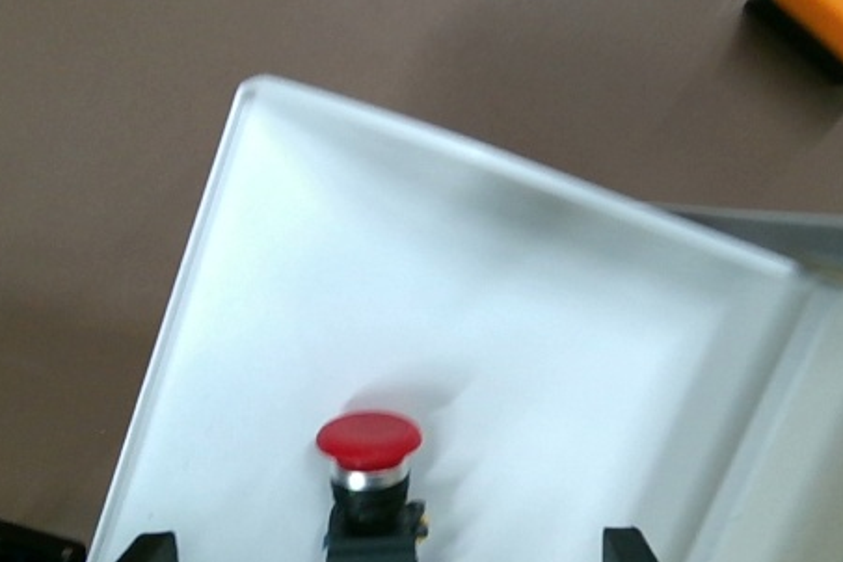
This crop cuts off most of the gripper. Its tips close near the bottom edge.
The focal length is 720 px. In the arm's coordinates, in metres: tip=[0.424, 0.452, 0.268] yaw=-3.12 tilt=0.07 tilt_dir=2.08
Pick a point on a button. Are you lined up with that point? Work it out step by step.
Button: at (369, 525)
Where the gripper would land: (397, 382)
Offset right in the image ≈ -0.011 m
Offset up in the image ≈ -0.046 m
Image right, in the arm's axes = (cos(yaw), sin(yaw)) = (cos(-3.12), sin(-3.12)) = (-1.000, -0.022)
Image up, in the arm's axes = (-sin(yaw), cos(yaw)) = (0.022, -1.000)
Move = offset right · image right + offset up · image up = -0.011 · (-1.000, -0.022) + (-0.046) · (0.022, -1.000) = (0.010, 0.046) m
New position = tip + move = (0.424, 0.452) + (0.010, 0.046) = (0.434, 0.498) m
Distance to move = √(0.010² + 0.046²) = 0.047 m
Lined up (within 0.02 m)? 0.047 ≥ 0.02, so no
